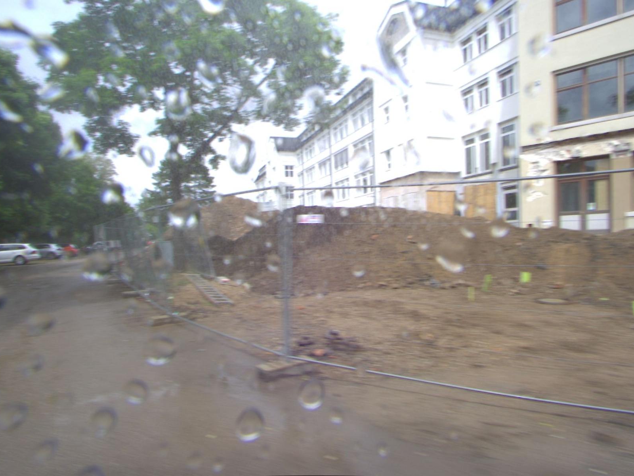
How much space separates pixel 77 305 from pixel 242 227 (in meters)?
16.4

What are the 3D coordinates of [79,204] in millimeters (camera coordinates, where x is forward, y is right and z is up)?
(51300, -31465, 4303)

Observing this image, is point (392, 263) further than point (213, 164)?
No

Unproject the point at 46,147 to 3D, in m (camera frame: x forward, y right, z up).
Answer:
(20.93, -14.58, 4.69)

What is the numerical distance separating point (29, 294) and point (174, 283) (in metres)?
4.09

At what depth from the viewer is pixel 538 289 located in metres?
8.97

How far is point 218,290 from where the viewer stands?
389 inches

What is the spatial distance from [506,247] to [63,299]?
1193cm

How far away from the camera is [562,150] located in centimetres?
1914

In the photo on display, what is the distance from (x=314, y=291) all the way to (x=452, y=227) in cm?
512

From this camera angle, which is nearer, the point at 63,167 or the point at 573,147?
the point at 573,147

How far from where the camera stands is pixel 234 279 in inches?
482

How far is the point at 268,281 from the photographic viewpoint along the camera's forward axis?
11.2 metres

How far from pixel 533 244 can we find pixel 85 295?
40.4 feet

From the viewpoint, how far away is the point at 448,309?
7304 mm

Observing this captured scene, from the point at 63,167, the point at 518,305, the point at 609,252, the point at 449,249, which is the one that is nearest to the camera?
the point at 518,305

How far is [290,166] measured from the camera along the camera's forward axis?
7456cm

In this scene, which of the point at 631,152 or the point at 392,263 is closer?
the point at 392,263

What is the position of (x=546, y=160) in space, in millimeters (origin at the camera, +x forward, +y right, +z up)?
(19555, 11413, 3704)

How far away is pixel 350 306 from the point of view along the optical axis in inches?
311

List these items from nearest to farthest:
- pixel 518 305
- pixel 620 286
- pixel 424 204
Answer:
1. pixel 518 305
2. pixel 620 286
3. pixel 424 204

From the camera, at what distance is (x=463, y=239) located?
464 inches

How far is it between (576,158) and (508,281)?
1244cm
